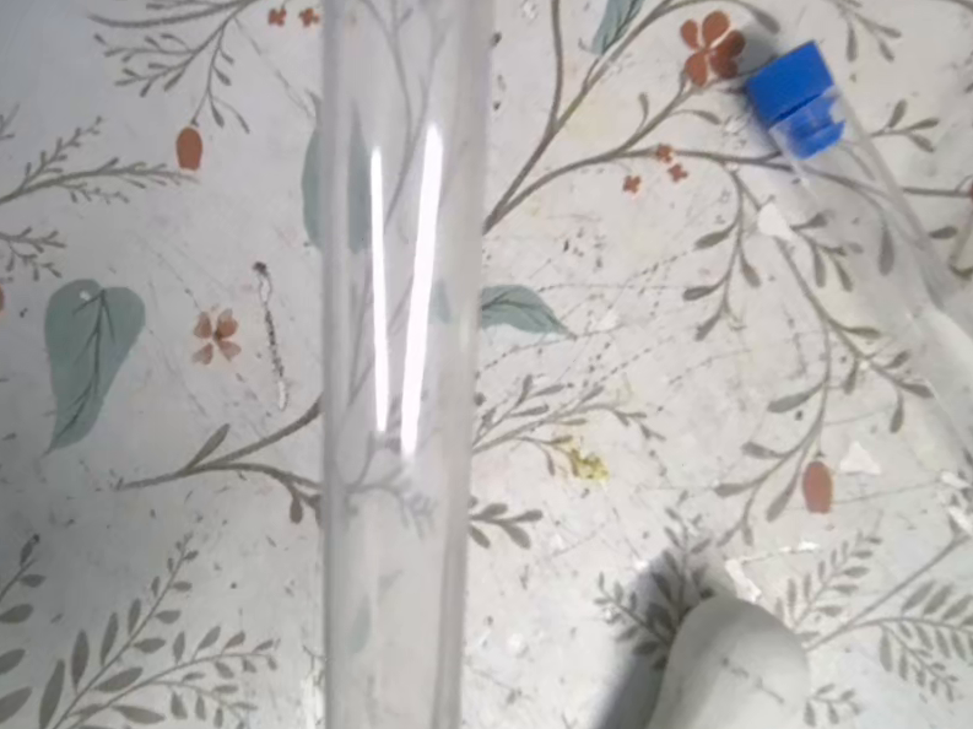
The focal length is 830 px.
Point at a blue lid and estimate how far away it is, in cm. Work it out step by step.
Pixel: (789, 88)
Edges: (776, 58), (821, 150)
Span in the image = sqrt((821 - 776)**2 + (150 - 58)**2) = 102 px
Physical span ~ 2.1 cm
Distance = focal length * physical span / span in the image = 830 * 2.1 / 102 = 17.1 cm
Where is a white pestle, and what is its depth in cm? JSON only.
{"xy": [740, 671], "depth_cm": 15.5}
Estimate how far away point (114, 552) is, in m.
0.169
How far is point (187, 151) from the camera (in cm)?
17.5
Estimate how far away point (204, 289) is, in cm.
17.3
